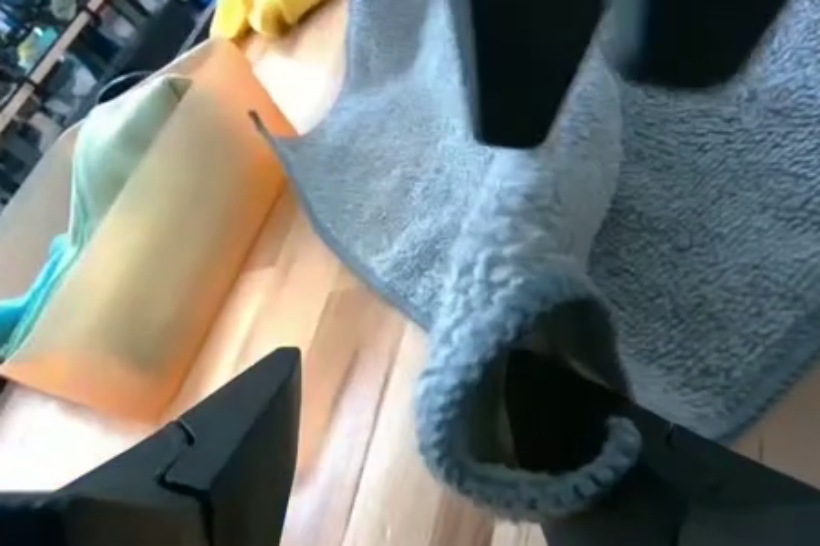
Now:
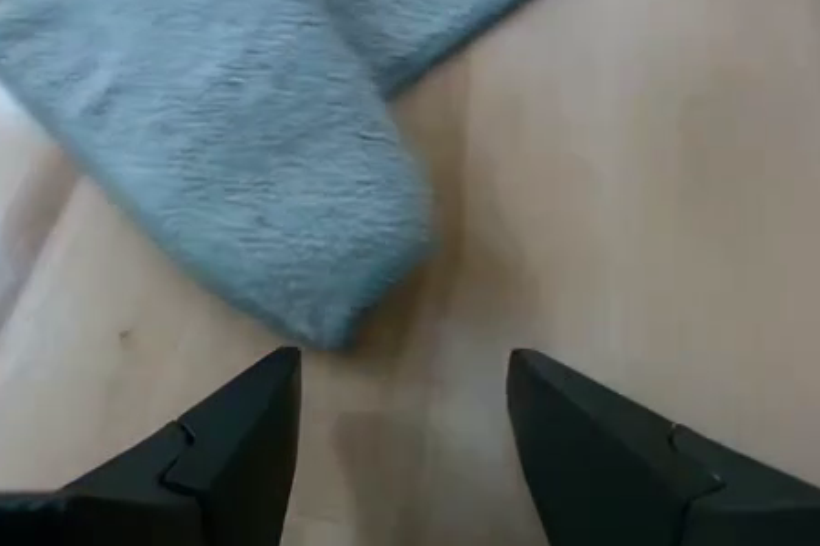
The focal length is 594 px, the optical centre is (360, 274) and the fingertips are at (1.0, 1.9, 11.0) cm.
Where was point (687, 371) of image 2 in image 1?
out of view
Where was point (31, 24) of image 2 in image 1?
[424, 258]
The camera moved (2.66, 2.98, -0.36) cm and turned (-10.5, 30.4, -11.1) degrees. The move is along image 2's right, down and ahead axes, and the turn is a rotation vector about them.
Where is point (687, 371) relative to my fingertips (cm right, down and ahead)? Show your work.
In image 1: out of view, so can't triangulate
Estimated depth ~ 10.8 cm
Right of the camera = (x - centre x) * depth / focal length = (687 - 360) * 10.8 / 594 = 5.9 cm
Down from the camera = (y - centre y) * depth / focal length = (371 - 274) * 10.8 / 594 = 1.8 cm
Offset = (right, down, depth) - fingertips = (5.9, 1.8, 10.8) - (1.0, 1.9, 11.0) = (4.9, -0.1, -0.2) cm
Is that point where the fingertips would close? no
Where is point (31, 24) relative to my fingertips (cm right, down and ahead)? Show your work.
In image 1: (424, 258)
Lens distortion: small
With the camera's turn undone = (424, 258) rotated by (10.5, -30.4, 11.1) degrees = (105, 119)
Parallax in y = 119 - 24 = 95 px
Pixels from centre = 119 - 274 = -155 px
Depth = (focal length * move down - pixels from centre * move ahead) / parallax = (594 * 2.98 - (-155) * (-0.36)) / 95 = (1770.12 - 55.8) / 95 = 1714.32 / 95 = 18.0 cm
Right of the camera ~ -10.1 cm
Down from the camera ~ -7.7 cm
Offset = (right, down, depth) - fingertips = (-10.1, -7.7, 18.0) - (1.0, 1.9, 11.0) = (-11.1, -9.6, 7.0) cm
Is that point where the fingertips would close? no
